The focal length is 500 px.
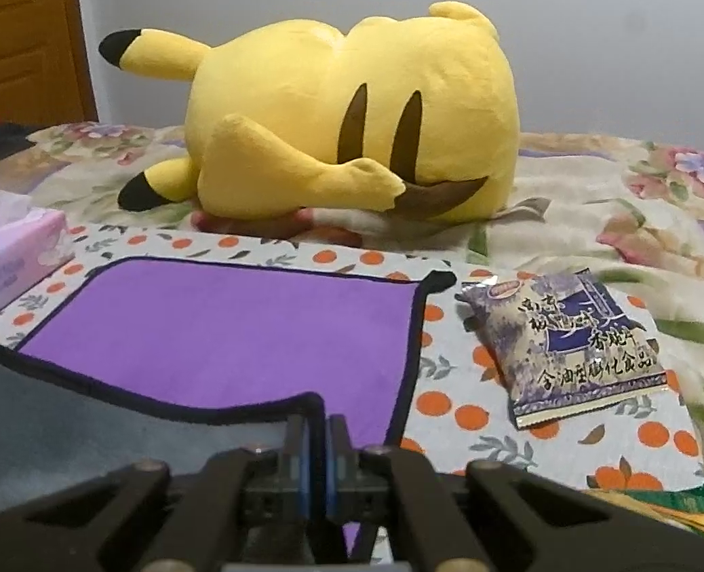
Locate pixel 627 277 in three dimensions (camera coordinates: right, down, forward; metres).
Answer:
(0.265, -0.011, 0.430)

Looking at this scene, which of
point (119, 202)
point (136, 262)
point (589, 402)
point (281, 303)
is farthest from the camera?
point (119, 202)

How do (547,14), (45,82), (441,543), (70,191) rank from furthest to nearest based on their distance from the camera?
(45,82), (547,14), (70,191), (441,543)

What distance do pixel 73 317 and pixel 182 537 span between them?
1.199 ft

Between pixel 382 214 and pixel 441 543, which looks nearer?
pixel 441 543

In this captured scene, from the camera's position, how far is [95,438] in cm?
17.5

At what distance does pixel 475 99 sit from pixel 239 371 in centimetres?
32.9

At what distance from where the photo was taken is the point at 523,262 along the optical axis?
0.476 meters

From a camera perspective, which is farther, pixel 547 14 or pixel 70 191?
pixel 547 14

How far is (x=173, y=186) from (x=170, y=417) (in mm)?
508

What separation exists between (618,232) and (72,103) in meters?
1.895

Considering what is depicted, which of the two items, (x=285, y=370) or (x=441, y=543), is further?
(x=285, y=370)

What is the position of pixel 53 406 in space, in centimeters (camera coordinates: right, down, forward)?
(-12.3, 4.9, 17.7)

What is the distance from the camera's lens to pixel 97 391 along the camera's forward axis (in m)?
0.181

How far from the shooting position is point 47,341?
33.5 centimetres

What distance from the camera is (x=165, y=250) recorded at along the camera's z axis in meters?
0.468

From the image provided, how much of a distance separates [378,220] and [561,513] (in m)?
0.490

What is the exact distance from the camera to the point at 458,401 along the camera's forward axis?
29.0 cm

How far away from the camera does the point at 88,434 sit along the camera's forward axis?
0.576 ft

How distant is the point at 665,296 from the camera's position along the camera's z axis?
40.3 cm

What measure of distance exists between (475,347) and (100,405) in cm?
24.1

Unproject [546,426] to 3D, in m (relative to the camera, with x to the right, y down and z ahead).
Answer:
(0.114, 0.080, 0.269)

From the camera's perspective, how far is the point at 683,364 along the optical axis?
32.1cm
